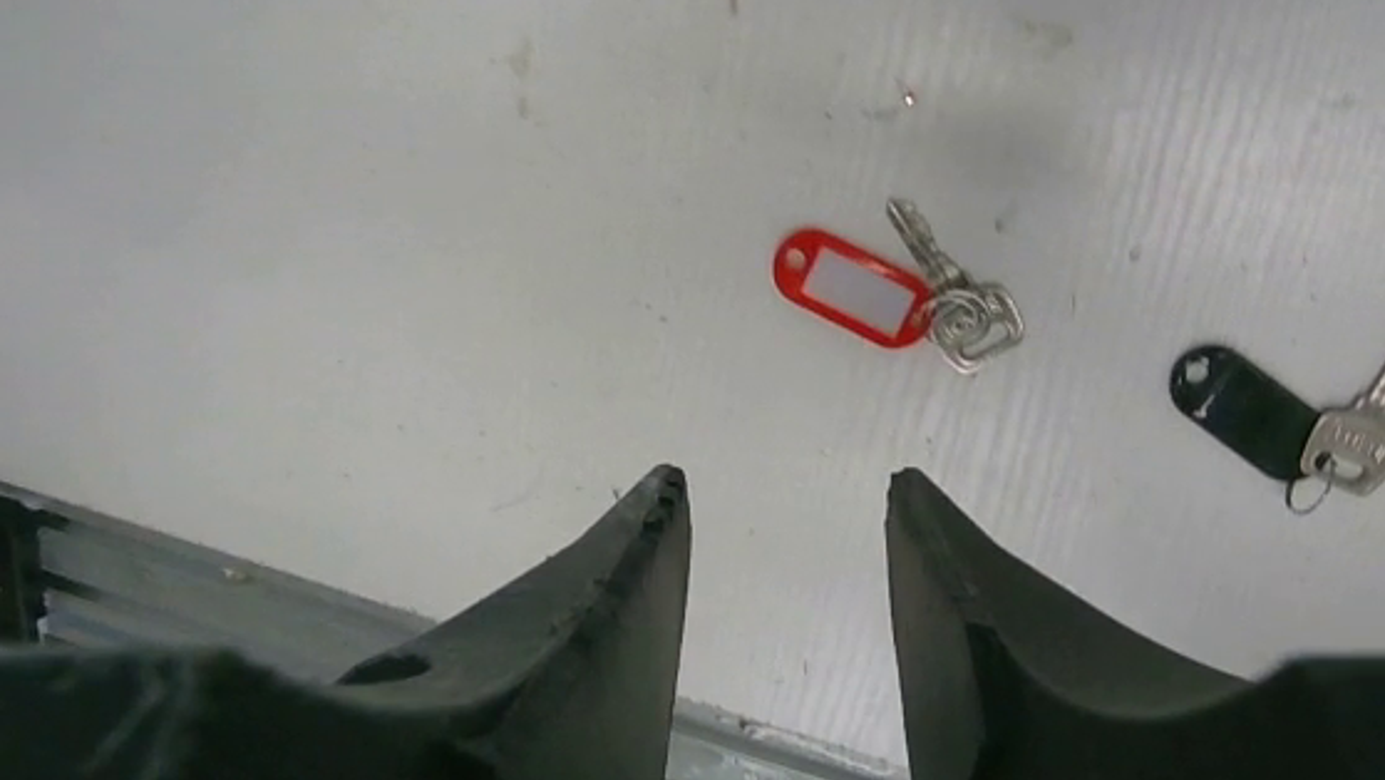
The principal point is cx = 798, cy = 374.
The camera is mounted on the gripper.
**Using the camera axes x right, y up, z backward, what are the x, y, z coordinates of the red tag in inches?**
[0.3, 1.1, -11.0]

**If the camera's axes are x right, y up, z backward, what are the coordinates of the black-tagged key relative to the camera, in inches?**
[4.5, -0.2, -10.3]

